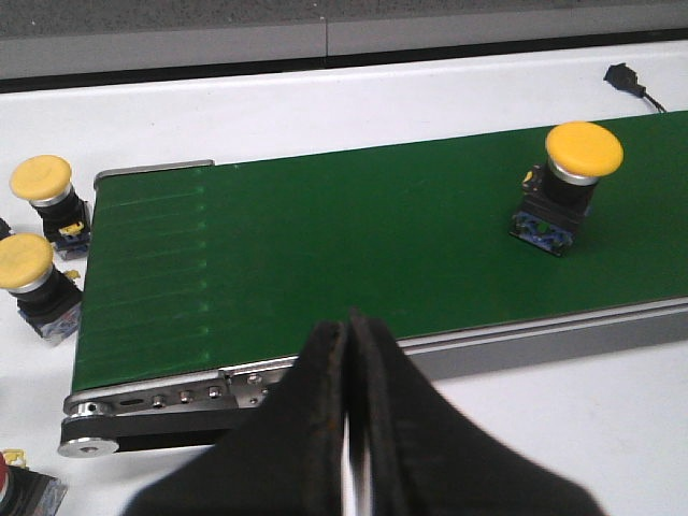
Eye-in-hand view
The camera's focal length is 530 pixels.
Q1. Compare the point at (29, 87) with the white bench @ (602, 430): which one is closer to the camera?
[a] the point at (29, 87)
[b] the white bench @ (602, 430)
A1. b

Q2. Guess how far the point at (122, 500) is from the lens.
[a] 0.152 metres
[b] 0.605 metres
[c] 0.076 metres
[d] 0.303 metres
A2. d

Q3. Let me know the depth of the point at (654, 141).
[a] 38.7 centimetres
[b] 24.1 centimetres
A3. a

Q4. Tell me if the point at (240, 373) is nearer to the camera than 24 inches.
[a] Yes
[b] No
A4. a

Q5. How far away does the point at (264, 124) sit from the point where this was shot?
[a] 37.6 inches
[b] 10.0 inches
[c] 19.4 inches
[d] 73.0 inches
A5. c

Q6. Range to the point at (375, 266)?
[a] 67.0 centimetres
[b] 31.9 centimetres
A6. b

